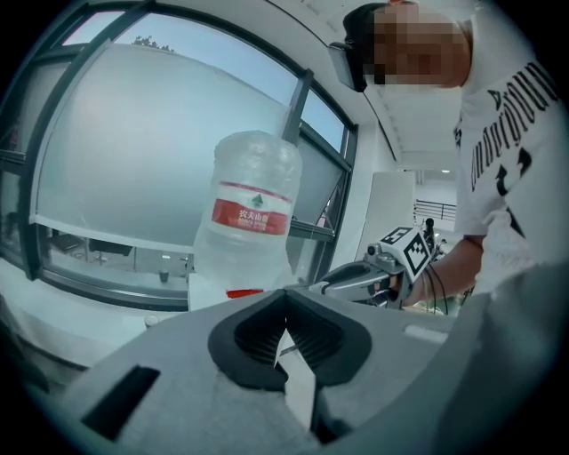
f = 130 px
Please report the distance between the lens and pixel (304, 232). 45.1 inches
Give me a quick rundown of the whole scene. A fisheye view shows black gripper fingers at the bottom, with a large clear plastic bottle in front of dark-framed windows. On the right, a person in a white shirt with black print and a dark cap has a device with black-and-white square markers at their hand.
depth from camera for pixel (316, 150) 45.4 inches
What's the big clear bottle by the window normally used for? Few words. Storing drinking water
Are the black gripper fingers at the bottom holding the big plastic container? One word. No
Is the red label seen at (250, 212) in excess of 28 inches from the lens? no
